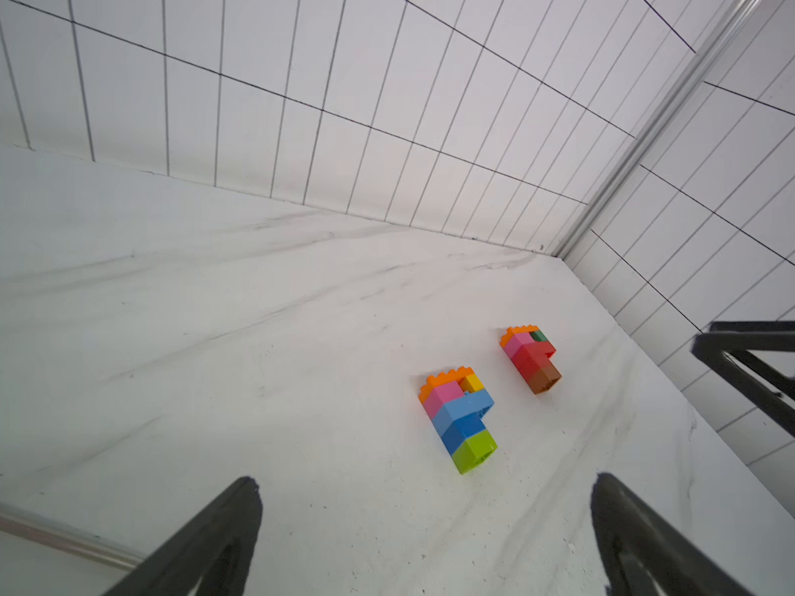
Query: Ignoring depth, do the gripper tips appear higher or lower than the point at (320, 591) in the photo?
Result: higher
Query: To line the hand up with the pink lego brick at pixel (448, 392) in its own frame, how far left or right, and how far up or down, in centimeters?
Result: right by 3.3 centimeters, then down by 14.9 centimeters
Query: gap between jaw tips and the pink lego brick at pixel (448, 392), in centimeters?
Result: 25.7 centimeters
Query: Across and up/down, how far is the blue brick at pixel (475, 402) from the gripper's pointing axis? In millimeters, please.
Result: right by 61 millimeters, then down by 161 millimeters
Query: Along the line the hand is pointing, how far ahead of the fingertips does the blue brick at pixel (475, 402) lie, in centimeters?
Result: 20.5 centimeters
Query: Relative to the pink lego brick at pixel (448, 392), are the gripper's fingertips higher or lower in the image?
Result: lower
